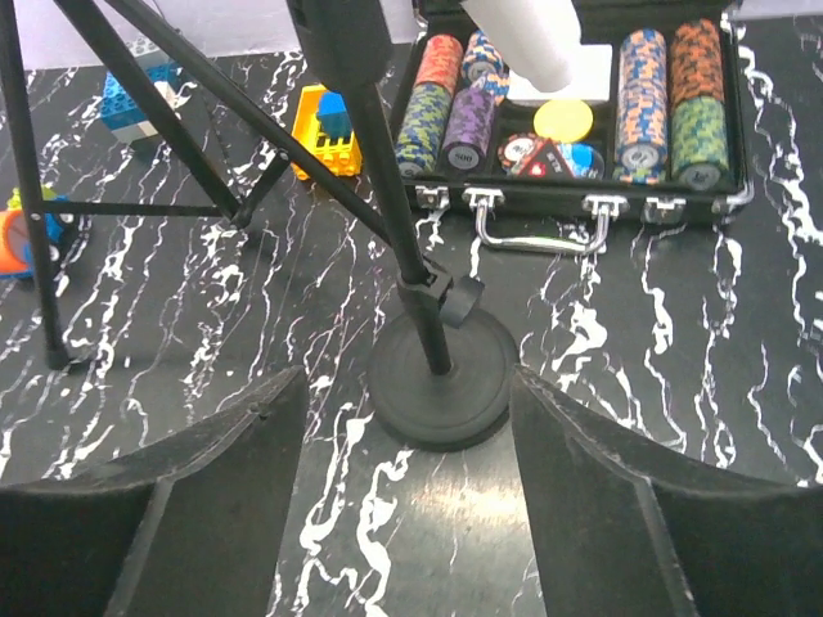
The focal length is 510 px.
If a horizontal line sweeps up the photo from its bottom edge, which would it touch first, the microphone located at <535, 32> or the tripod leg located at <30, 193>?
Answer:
The tripod leg.
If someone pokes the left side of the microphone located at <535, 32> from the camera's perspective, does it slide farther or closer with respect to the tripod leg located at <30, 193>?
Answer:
Farther.
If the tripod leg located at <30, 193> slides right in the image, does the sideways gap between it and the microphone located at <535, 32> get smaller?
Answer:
Yes.
